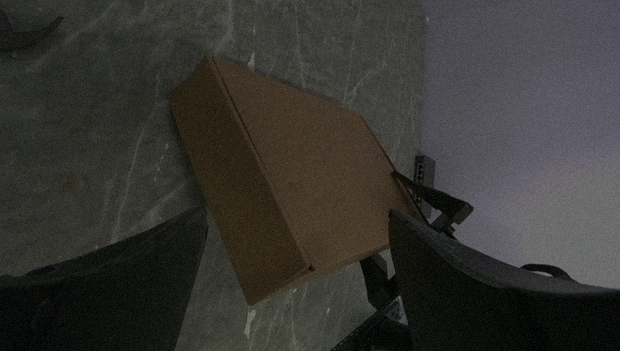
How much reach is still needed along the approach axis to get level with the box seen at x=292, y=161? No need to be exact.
9 centimetres from the fingertips.
